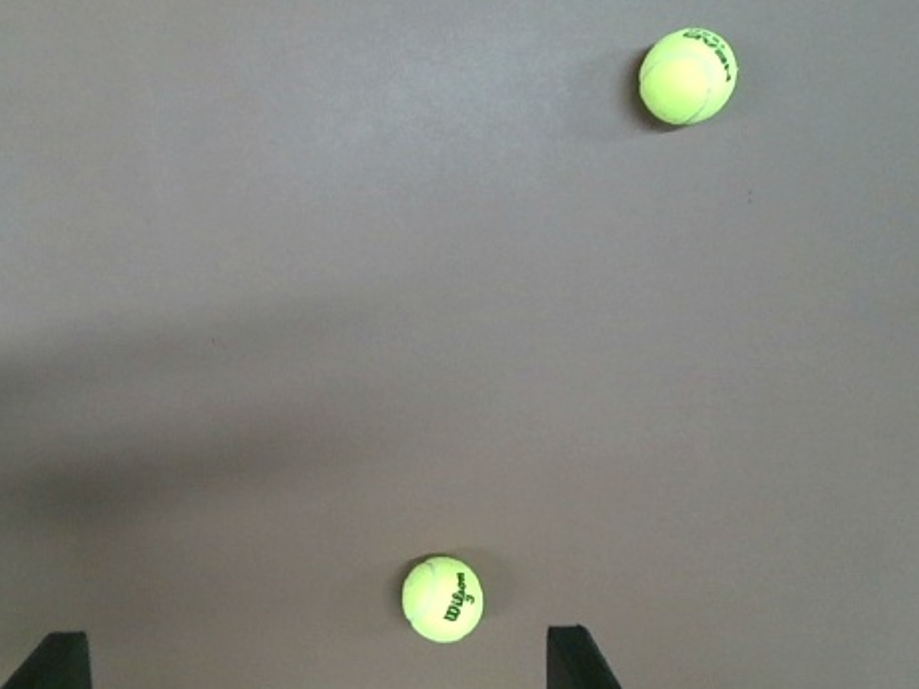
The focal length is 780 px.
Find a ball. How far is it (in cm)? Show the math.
Pixel: (689, 73)
Edges: (656, 44), (719, 108)
Size in the image = √((719 − 656)² + (108 − 44)²) = 90 px
Real size ≈ 6.6 cm
Depth = focal length × real size / size in the image = 780 × 6.6 / 90 = 57.2 cm
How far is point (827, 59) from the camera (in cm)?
59.8
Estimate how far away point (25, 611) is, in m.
0.682
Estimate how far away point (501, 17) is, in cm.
58.4
